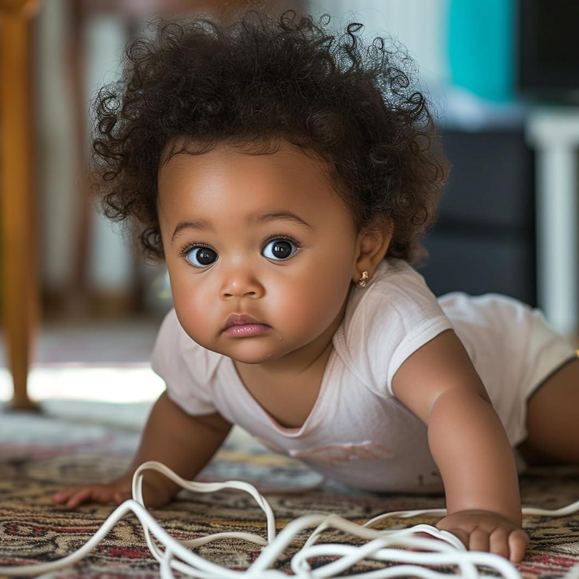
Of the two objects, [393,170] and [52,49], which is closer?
[393,170]

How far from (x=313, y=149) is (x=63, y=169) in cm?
258

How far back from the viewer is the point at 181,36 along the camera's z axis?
0.79 meters

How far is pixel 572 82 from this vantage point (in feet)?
7.73

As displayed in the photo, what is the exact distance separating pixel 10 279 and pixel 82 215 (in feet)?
5.12

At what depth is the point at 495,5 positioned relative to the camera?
265cm

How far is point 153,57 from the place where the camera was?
2.54 feet

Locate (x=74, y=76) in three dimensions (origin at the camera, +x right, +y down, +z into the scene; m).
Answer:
(-0.56, -0.56, 2.83)

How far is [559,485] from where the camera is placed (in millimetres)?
904

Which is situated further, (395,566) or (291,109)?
(291,109)

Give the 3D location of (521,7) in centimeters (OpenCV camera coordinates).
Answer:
(49, -60, 234)

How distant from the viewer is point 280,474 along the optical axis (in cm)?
97

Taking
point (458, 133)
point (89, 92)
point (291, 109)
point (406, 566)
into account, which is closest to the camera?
point (406, 566)

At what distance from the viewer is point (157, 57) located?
0.77m

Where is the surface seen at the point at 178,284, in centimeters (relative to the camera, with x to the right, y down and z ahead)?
(-7, 0, 72)

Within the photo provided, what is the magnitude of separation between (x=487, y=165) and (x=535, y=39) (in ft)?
1.25

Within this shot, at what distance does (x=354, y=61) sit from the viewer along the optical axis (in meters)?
0.76

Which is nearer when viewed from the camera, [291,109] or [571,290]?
[291,109]

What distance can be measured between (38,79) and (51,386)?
1.80 metres

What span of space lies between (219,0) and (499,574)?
83.2 inches

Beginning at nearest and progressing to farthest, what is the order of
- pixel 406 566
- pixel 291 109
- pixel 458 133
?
pixel 406 566
pixel 291 109
pixel 458 133

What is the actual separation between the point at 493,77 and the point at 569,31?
29cm

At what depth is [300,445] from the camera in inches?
32.6
